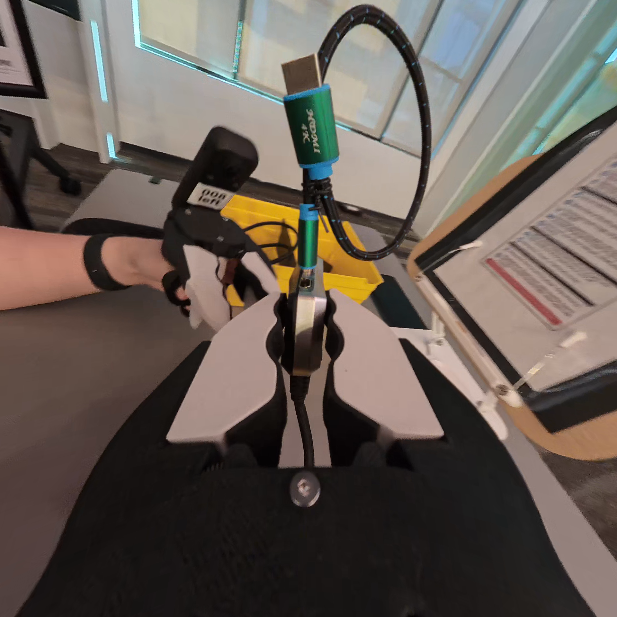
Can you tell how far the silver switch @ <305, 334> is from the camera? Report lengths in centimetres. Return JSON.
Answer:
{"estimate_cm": 11}
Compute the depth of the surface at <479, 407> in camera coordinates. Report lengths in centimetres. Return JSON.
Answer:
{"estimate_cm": 41}
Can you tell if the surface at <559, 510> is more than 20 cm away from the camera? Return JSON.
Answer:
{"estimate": true}
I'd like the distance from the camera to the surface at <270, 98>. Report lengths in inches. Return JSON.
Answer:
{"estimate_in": 91}
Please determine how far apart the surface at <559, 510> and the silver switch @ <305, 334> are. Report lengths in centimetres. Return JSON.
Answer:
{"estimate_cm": 51}
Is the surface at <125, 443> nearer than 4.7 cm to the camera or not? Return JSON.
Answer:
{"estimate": false}
